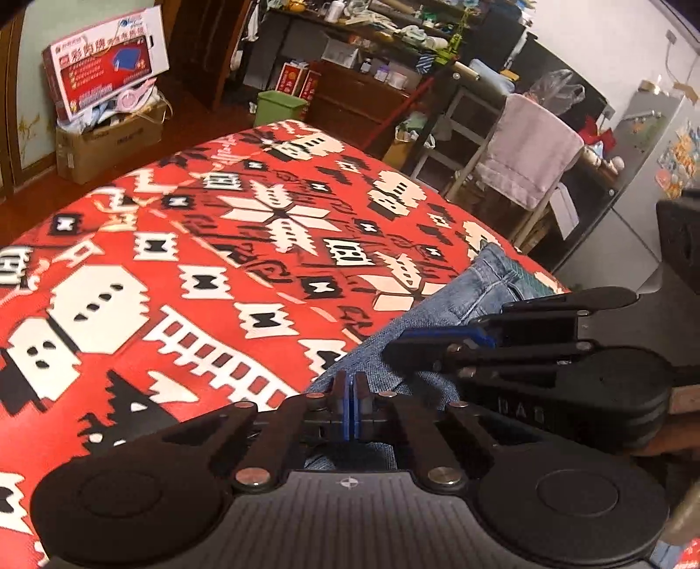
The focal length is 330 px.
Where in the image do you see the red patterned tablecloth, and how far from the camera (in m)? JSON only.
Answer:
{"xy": [197, 263], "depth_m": 0.188}

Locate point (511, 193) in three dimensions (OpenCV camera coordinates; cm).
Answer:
(58.1, -40.2, 103.0)

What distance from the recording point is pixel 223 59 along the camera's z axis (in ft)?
4.46

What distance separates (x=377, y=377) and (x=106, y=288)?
0.16 m

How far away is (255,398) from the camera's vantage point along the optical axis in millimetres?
146

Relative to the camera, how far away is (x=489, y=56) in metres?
1.09

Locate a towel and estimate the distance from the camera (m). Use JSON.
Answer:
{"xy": [530, 153], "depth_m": 0.929}

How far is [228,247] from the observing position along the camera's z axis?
8.18 inches

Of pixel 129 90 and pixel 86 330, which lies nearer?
pixel 86 330

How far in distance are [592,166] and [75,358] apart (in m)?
1.82

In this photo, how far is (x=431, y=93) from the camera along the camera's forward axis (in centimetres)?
129.6

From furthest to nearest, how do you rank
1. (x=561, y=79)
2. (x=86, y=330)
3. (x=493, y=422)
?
(x=561, y=79) > (x=86, y=330) > (x=493, y=422)

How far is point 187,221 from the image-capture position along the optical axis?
0.21m

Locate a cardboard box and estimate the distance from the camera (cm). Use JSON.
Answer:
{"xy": [105, 140], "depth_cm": 82.6}

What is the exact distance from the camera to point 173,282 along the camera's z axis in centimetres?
17.0

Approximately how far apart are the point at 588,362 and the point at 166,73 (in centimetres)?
296.0

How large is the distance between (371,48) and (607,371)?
1782 mm

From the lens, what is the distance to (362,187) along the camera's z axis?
1.162ft

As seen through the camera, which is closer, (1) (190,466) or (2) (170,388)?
(1) (190,466)

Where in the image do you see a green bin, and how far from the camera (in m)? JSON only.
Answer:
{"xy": [278, 105], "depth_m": 1.372}

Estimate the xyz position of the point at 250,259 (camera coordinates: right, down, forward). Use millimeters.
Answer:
(-66, -30, 209)
